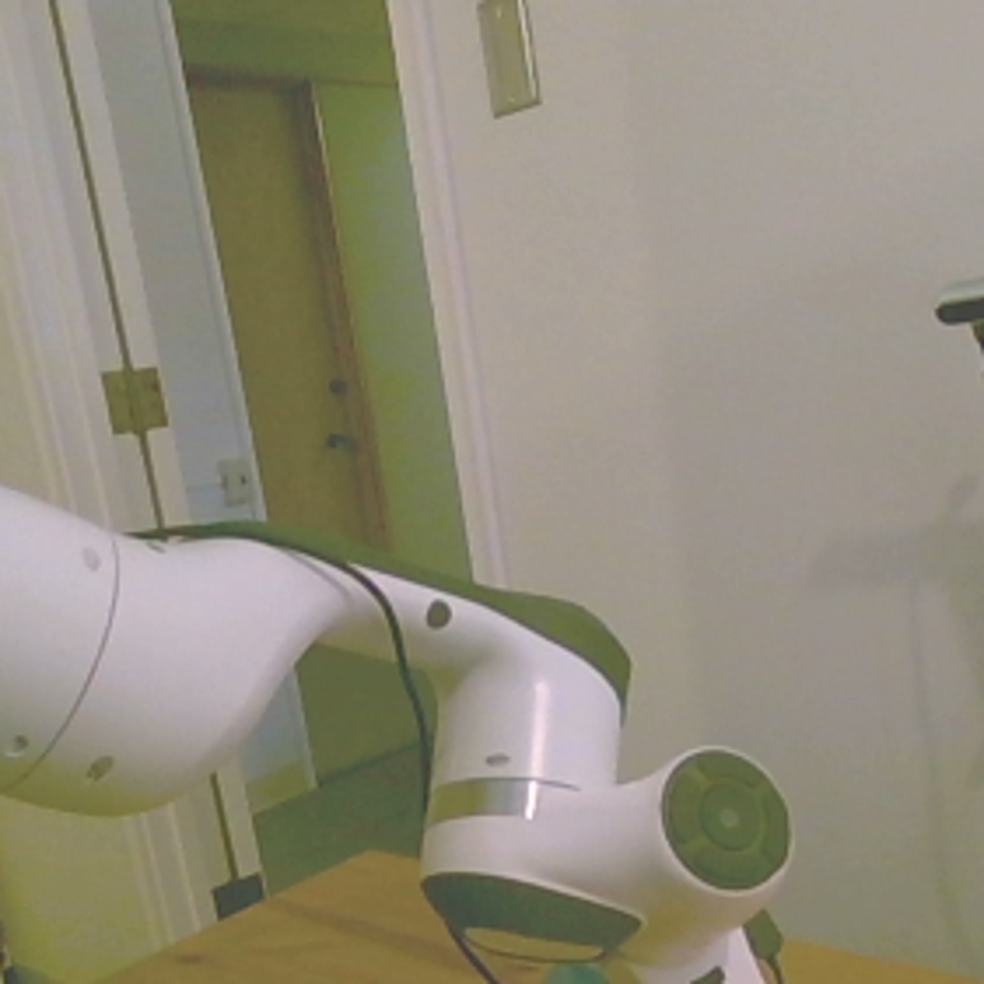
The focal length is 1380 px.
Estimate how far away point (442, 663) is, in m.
0.689
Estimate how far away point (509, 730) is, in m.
0.670
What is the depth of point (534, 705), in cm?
67.4
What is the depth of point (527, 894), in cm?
64.5
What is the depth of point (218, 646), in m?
0.519
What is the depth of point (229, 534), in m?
0.576
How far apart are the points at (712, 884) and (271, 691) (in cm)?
21.9
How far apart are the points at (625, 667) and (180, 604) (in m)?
0.272
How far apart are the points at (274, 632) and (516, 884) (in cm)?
17.4
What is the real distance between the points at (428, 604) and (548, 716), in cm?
8.3
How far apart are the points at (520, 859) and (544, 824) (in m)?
0.020
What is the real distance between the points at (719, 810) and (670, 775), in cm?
2.8
